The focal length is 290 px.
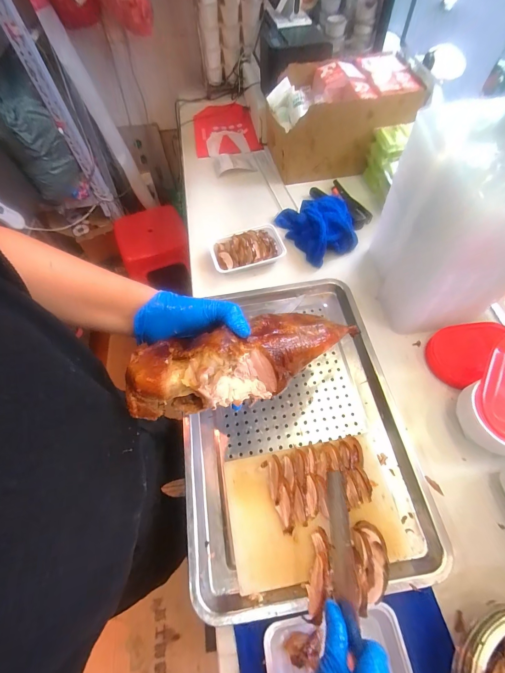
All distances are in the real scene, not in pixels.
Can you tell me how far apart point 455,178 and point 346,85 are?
49.7cm

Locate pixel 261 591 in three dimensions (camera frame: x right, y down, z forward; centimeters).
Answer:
(1.2, 32.1, 37.1)

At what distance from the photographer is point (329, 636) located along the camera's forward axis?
305 mm

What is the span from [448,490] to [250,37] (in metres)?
1.313

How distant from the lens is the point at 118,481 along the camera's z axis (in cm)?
26.5

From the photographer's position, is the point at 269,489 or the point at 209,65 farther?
the point at 209,65

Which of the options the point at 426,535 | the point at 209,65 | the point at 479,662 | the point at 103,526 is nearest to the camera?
the point at 103,526

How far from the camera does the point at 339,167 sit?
77.3cm

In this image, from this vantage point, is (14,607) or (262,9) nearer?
(14,607)

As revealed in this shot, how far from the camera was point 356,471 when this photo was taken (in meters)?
0.420

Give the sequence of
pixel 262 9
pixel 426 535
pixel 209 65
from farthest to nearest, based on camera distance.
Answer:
pixel 209 65, pixel 262 9, pixel 426 535

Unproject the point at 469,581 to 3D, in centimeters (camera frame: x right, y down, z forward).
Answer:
(29.5, 33.3, 39.9)

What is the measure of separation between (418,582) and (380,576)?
50 mm

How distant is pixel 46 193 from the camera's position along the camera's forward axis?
46.32 inches

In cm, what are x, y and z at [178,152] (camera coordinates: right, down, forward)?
(-34.6, -86.1, 137.2)

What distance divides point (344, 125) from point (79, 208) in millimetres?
1125

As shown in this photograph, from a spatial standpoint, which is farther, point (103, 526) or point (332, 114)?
point (332, 114)

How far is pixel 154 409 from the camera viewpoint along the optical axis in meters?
0.272

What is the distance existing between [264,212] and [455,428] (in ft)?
2.123

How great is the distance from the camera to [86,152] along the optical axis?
1.169 meters

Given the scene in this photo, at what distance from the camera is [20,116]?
0.945m

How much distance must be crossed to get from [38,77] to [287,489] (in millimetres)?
1406

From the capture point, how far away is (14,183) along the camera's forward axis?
45.17 inches
